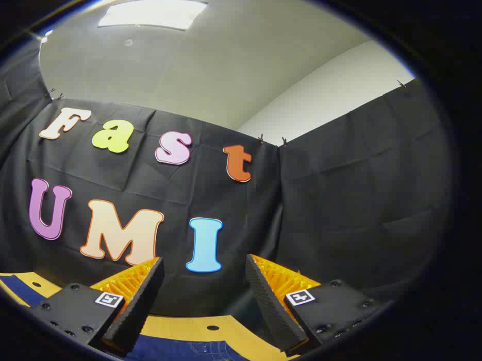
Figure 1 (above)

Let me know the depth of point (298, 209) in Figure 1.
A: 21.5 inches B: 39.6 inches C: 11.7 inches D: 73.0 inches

B: 39.6 inches

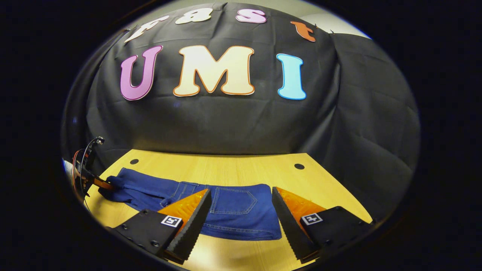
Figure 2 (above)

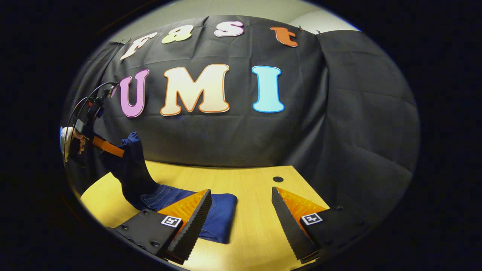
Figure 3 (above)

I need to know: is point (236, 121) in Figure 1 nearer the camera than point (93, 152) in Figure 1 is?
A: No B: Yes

A: No

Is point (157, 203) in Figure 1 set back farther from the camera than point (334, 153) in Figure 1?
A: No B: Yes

A: No

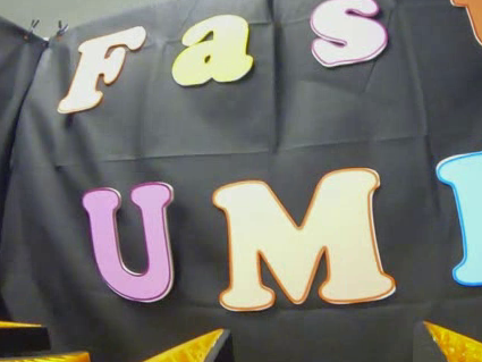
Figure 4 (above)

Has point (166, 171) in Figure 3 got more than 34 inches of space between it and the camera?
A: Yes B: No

B: No

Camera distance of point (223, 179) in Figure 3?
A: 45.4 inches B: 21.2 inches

B: 21.2 inches

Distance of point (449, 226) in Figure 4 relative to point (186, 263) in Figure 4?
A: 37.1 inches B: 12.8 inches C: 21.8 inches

C: 21.8 inches

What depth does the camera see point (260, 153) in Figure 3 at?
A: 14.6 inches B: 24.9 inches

B: 24.9 inches

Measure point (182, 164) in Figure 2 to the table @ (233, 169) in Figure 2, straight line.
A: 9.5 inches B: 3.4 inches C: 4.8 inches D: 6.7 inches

A: 9.5 inches

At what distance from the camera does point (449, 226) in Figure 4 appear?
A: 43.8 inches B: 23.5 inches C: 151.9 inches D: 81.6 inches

B: 23.5 inches

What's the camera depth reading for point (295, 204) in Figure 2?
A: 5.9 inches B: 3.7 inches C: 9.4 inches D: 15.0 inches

B: 3.7 inches

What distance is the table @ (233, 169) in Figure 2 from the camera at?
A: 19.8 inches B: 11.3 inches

A: 19.8 inches

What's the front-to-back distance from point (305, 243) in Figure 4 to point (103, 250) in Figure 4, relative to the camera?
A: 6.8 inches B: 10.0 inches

A: 6.8 inches

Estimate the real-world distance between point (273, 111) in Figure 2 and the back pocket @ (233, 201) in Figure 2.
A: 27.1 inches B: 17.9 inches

B: 17.9 inches

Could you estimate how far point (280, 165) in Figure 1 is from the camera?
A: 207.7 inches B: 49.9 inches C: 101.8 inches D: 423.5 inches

B: 49.9 inches

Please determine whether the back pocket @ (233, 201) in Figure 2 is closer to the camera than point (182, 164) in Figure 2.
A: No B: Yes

B: Yes

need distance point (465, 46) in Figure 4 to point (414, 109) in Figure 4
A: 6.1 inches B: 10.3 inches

B: 10.3 inches

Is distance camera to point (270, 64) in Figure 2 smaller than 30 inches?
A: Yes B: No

A: Yes

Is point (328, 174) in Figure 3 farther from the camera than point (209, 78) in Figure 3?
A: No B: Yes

B: Yes

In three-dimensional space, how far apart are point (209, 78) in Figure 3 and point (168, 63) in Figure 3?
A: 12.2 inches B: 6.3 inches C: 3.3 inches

A: 12.2 inches

